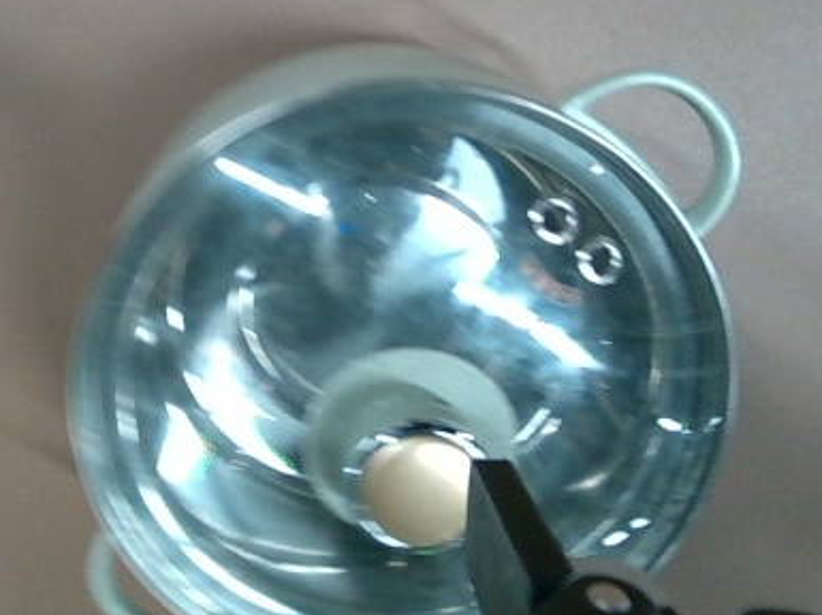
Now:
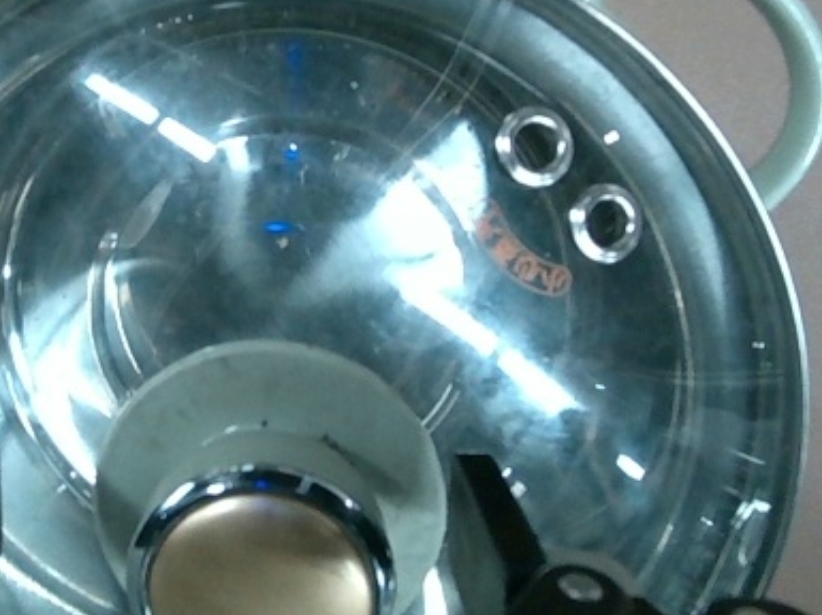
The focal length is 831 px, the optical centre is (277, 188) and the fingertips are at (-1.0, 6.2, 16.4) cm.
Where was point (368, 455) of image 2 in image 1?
[471, 409]
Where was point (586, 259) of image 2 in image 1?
[591, 283]
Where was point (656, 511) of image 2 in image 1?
[644, 428]
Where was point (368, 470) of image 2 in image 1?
[472, 418]
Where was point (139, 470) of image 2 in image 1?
[338, 430]
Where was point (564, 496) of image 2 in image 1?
[590, 430]
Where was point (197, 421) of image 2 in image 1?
[370, 399]
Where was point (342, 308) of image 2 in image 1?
[415, 306]
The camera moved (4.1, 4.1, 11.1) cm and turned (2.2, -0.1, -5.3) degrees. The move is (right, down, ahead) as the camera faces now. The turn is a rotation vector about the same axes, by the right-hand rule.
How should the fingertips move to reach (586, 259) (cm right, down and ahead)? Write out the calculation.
In image 1: (591, 283)
Lens distortion: small
Without the rotation = (591, 283) rotated by (-2.2, 0.1, 5.3) degrees = (583, 344)
Disparity in y = 344 - 259 = 85 px
Pixels from centre = 344 - 188 = 156 px
Depth = (focal length * move down - pixels from centre * move ahead) / disparity = (831 * 4.1 - 156 * 11.1) / 85 = (3407.1 - 1731.6) / 85 = 1675.5 / 85 = 19.7 cm
Right of the camera = (x - centre x) * depth / focal length = (586 - 277) * 19.7 / 831 = 7.3 cm
Down from the camera = (y - centre y) * depth / focal length = (259 - 188) * 19.7 / 831 = 1.7 cm
From the fingertips = (right, down, depth) - fingertips = (7.3, 1.7, 19.7) - (-1.0, 6.2, 16.4) = (8.3, -4.5, 3.3) cm
Between the fingers? no
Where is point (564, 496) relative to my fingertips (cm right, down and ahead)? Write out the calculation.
In image 1: (590, 430)
Lens distortion: small
Without the rotation = (590, 430) rotated by (-2.2, 0.1, 5.3) degrees = (570, 494)
Disparity in x = 570 - 564 = 6 px, too small to triangulate
Estimated depth ~ 22.8 cm
Right of the camera = (x - centre x) * depth / focal length = (564 - 277) * 22.8 / 831 = 7.9 cm
Down from the camera = (y - centre y) * depth / focal length = (496 - 188) * 22.8 / 831 = 8.5 cm
From the fingertips = (right, down, depth) - fingertips = (7.9, 8.5, 22.8) - (-1.0, 6.2, 16.4) = (8.9, 2.3, 6.4) cm
Between the fingers? no
